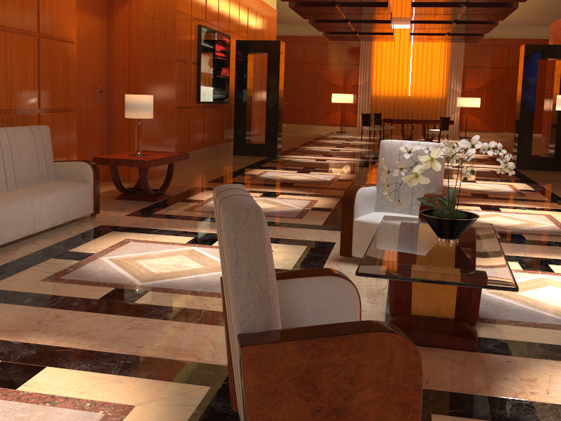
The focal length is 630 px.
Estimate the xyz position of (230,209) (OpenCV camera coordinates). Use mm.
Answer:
(-150, -4, 1905)

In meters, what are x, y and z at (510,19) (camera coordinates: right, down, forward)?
(7.81, -6.48, 21.00)

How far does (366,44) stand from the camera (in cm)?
2382

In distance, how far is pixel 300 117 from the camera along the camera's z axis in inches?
983

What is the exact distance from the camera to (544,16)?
790 inches

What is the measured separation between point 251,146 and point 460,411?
11275mm

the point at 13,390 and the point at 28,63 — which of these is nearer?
the point at 13,390

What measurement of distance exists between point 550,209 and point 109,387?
6.63m

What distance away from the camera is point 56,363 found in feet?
10.0

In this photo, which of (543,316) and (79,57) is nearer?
(543,316)

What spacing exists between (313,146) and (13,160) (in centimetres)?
1199

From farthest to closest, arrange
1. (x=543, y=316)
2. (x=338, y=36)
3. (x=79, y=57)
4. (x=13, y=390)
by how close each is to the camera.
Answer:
(x=338, y=36) → (x=79, y=57) → (x=543, y=316) → (x=13, y=390)

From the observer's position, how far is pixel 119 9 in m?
8.72

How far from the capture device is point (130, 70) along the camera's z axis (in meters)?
8.86

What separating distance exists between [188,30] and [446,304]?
874 cm

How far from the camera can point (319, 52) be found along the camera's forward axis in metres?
24.4

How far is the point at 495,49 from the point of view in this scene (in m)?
23.1

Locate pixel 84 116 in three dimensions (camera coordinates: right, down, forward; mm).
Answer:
(-2623, -1255, 8394)

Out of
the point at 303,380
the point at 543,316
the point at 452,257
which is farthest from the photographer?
the point at 543,316

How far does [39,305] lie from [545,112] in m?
16.0

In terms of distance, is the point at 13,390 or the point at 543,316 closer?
the point at 13,390

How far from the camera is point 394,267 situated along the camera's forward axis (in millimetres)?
3066

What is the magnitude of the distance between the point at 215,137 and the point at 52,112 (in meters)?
6.13
